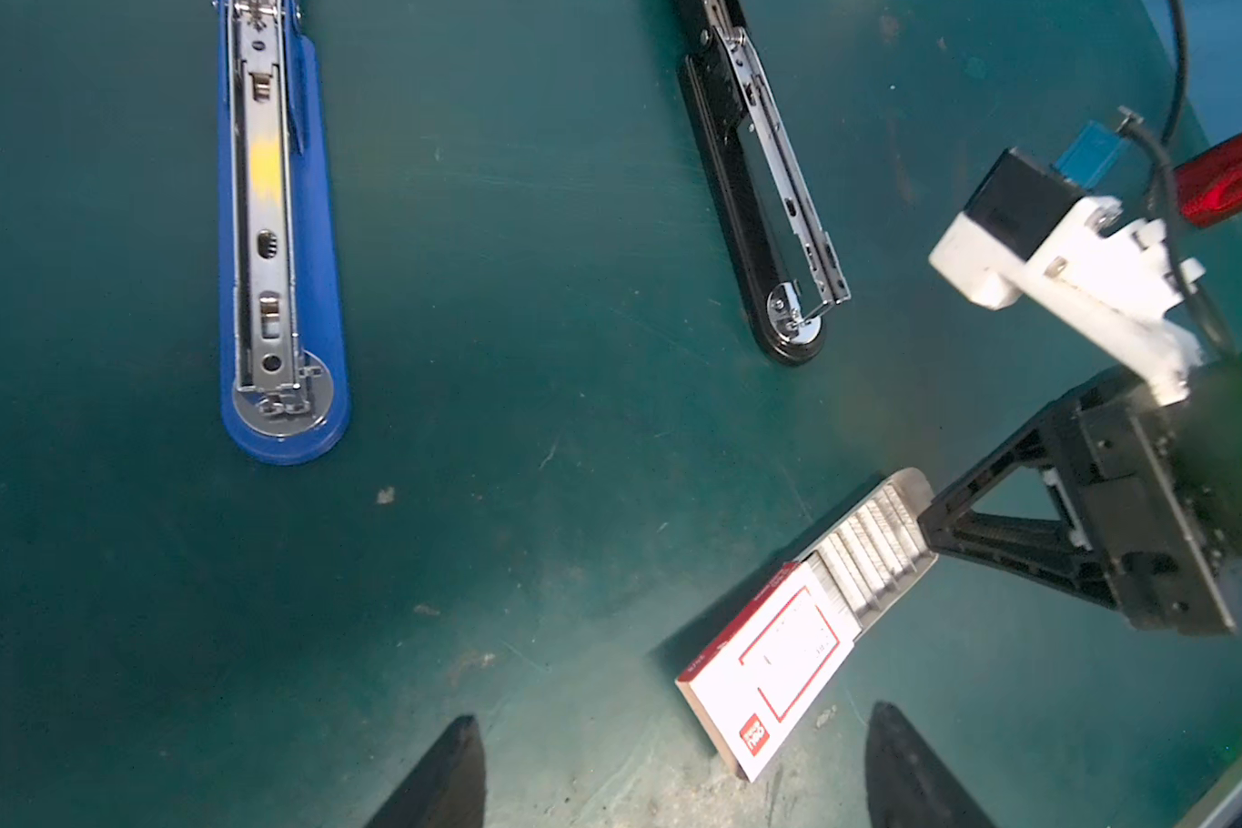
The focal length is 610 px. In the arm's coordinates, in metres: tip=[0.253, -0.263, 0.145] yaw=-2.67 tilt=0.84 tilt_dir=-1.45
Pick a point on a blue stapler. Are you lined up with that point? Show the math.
Blue stapler: at (270, 209)
Spot straight below the gripper: (523, 647)
Error right in the image ~ -0.091 m
Error up in the image ~ 0.121 m
Image right, in the arm's axes = (cos(yaw), sin(yaw)) = (cos(-2.67), sin(-2.67)) = (-0.891, -0.454)
Image up, in the arm's axes = (-sin(yaw), cos(yaw)) = (0.454, -0.891)
Move = error right * image right + error up * image up = -0.091 * (-0.891, -0.454) + 0.121 * (0.454, -0.891) = (0.136, -0.066) m
Goal = tip + move = (0.253, -0.263) + (0.136, -0.066) = (0.389, -0.329) m
Length of the move = sqrt(0.136**2 + (-0.066)**2) = 0.151 m
Lined up (within 0.02 m)? 0.151 >= 0.02, so no
